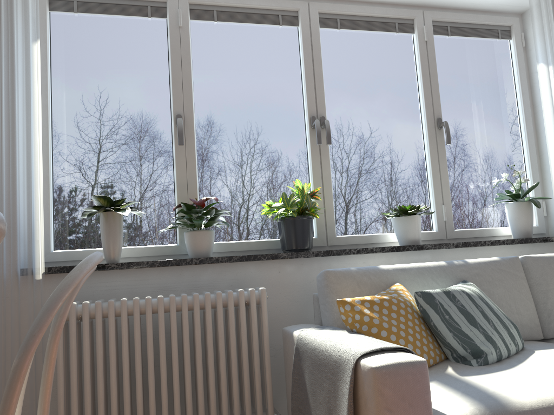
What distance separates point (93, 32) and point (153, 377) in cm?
180

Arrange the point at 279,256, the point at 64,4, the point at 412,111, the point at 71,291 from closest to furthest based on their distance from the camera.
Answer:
the point at 71,291 → the point at 279,256 → the point at 64,4 → the point at 412,111

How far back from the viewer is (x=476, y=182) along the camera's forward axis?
3.02 metres

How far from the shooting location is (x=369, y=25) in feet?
9.68

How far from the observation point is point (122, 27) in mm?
2589

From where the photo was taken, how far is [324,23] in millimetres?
2877

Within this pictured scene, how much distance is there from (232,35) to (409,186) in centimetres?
136

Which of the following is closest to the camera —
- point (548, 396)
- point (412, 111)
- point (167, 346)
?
point (548, 396)

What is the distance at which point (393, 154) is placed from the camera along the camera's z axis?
2897mm

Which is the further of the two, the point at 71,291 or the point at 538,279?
the point at 538,279

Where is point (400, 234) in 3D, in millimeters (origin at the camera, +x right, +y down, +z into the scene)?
(680, 102, 2650)

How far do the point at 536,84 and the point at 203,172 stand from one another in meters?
2.24

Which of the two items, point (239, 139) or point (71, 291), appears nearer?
point (71, 291)

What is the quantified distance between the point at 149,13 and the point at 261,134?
0.89 m

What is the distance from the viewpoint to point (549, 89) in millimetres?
2835

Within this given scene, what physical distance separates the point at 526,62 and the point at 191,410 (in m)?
2.97

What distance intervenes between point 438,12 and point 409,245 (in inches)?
62.2

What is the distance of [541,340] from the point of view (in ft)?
7.58

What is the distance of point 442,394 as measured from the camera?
57.3 inches

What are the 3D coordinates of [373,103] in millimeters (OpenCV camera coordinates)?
(585, -682, 2907)

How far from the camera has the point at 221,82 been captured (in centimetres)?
269

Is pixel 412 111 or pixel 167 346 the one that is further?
pixel 412 111

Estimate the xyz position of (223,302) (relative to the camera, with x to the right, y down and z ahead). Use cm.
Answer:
(-23, 38, 212)
